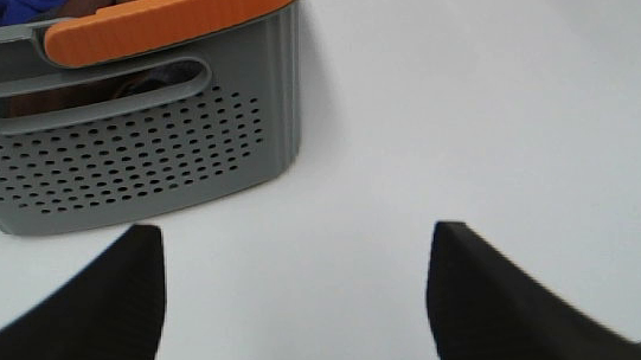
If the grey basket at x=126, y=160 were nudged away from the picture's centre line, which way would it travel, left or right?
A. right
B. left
B.
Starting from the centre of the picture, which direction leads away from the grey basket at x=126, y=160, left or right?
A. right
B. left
A.
